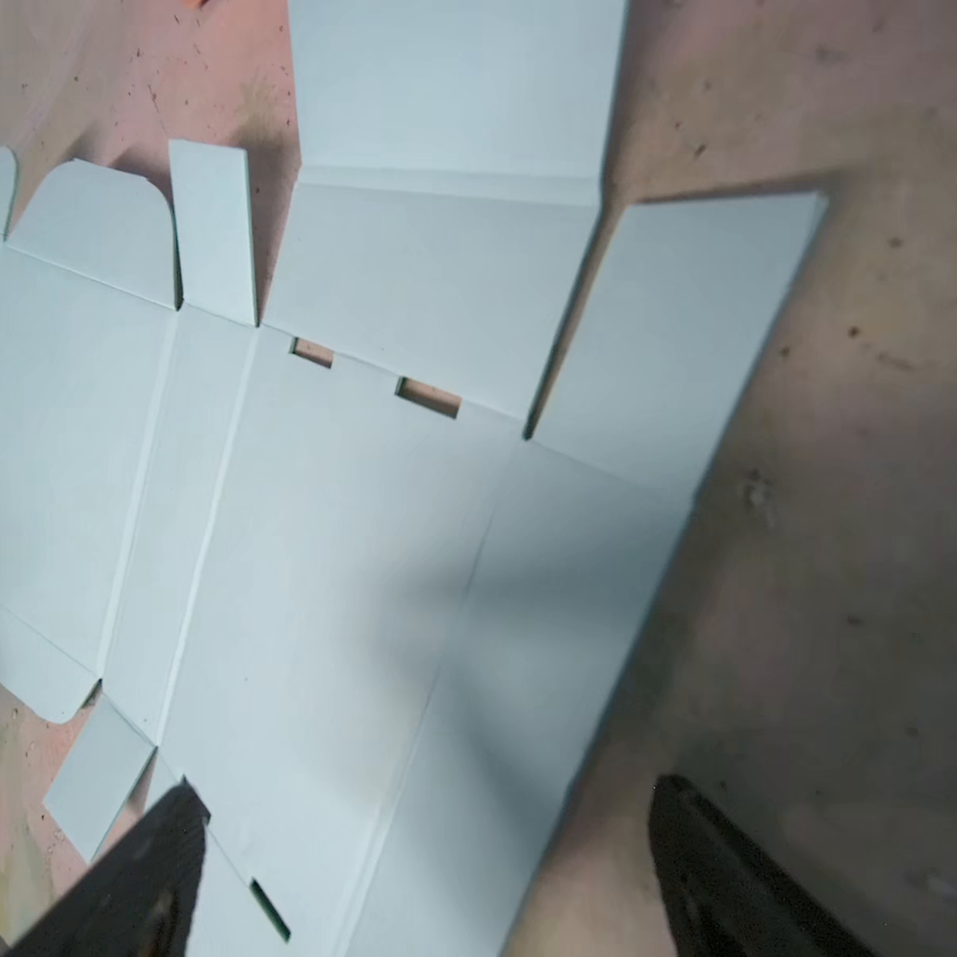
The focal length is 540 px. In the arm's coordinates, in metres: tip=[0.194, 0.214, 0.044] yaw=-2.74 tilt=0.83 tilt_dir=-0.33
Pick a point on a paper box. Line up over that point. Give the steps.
Paper box: at (304, 497)
Where the gripper would land: (498, 754)
Offset right in the picture: about -0.058 m
Offset up in the picture: about 0.054 m
Picture right, in the arm's axes = (cos(yaw), sin(yaw)) = (cos(-2.74), sin(-2.74)) = (-0.920, -0.391)
Picture up, in the arm's axes = (-sin(yaw), cos(yaw)) = (0.391, -0.920)
Move = offset right * picture right + offset up * picture up = -0.058 * (-0.920, -0.391) + 0.054 * (0.391, -0.920) = (0.074, -0.027) m
Target = tip + move = (0.194, 0.214) + (0.074, -0.027) = (0.268, 0.187) m
Distance to move = sqrt(0.074^2 + (-0.027)^2) = 0.079 m
Lined up to begin with (within 0.02 m)? 0.079 >= 0.02, so no
